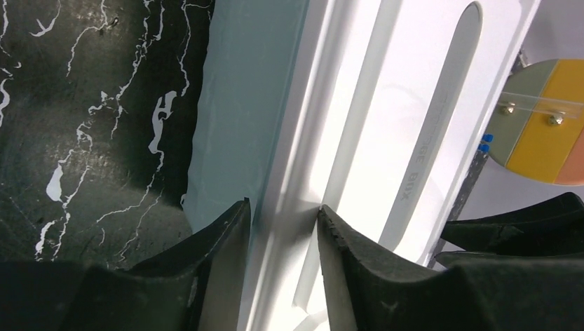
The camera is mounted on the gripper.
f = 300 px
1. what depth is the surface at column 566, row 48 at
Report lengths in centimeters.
approx. 67.3 centimeters
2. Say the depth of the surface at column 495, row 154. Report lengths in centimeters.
approx. 63.3 centimeters
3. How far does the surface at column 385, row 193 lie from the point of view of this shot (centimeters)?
approx. 18.4 centimeters
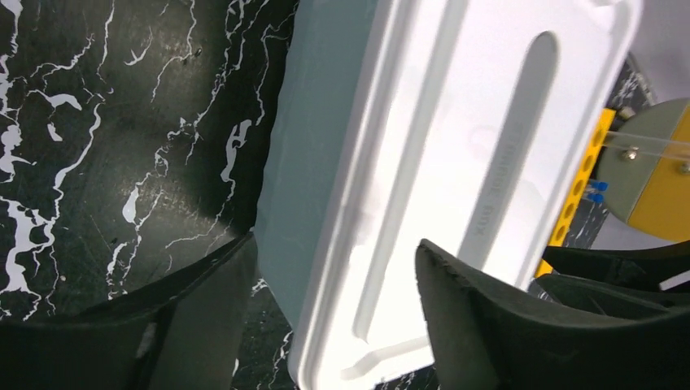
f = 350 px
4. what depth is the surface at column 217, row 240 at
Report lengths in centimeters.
approx. 29.4 centimeters
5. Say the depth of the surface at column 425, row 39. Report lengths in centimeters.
approx. 14.6 centimeters
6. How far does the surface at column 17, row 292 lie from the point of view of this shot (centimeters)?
approx. 22.8 centimeters
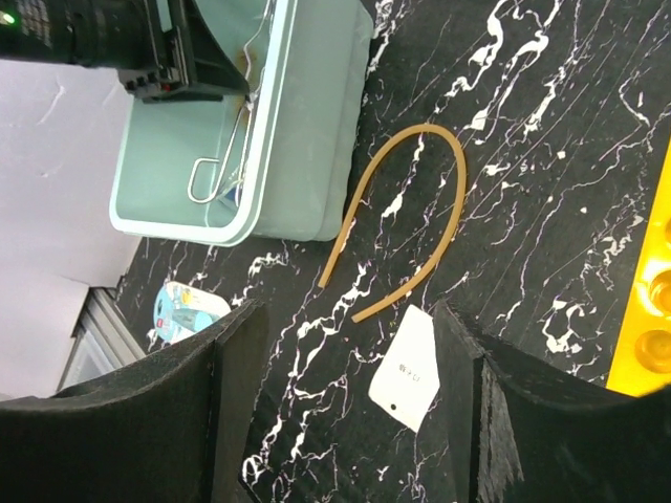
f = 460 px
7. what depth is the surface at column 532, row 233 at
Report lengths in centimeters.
approx. 35.0 centimeters
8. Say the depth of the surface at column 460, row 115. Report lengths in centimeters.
approx. 40.4 centimeters
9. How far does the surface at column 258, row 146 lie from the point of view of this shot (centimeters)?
approx. 34.5 centimeters
